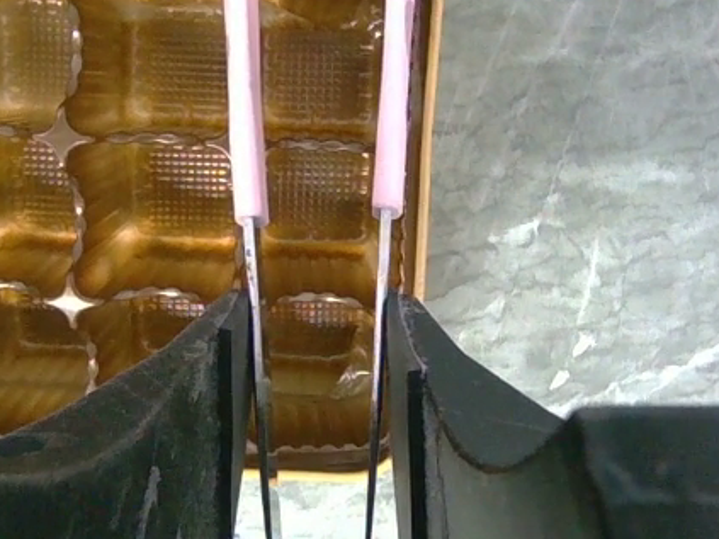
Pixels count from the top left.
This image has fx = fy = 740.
**Question:** How far does the camera sit from the gold tin located at (430, 67)?
**Answer:** Approx. 176 mm.

**Question:** Which one is more in the foreground, point (449, 364) or point (322, 5)?
**Answer:** Point (449, 364).

**Question:** Depth of point (565, 96) from the viewer?
**Answer:** Approx. 232 mm.

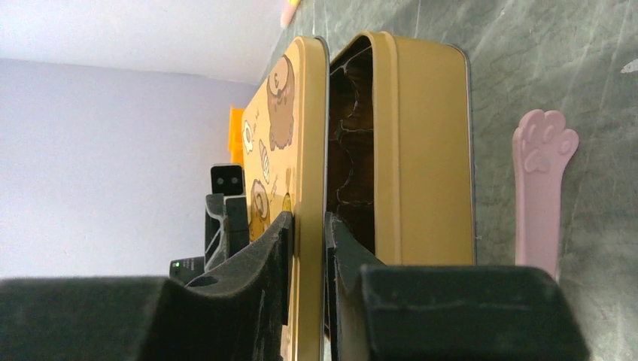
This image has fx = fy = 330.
**Question:** How far does the camera sit from the gold tin located at (421, 150)?
**Answer:** Approx. 161 mm.

**Question:** Which one is more in the foreground, point (194, 198) or the pink paw stick located at (542, 195)?
**Answer:** The pink paw stick located at (542, 195).

**Question:** Depth of point (338, 168) from the viewer?
**Answer:** Approx. 205 mm.

